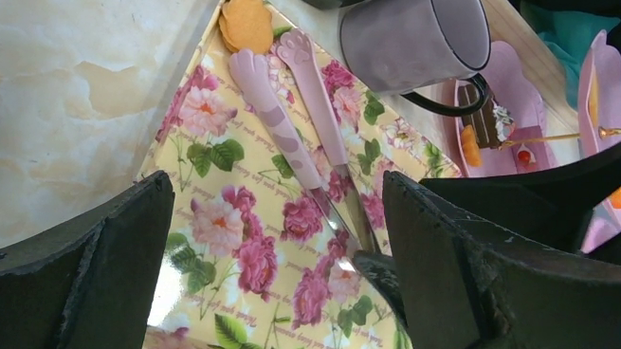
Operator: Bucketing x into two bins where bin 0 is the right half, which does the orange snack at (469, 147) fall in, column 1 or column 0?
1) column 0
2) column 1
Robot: 1)
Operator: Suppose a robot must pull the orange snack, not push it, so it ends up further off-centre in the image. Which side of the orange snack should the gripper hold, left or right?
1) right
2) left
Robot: 1)
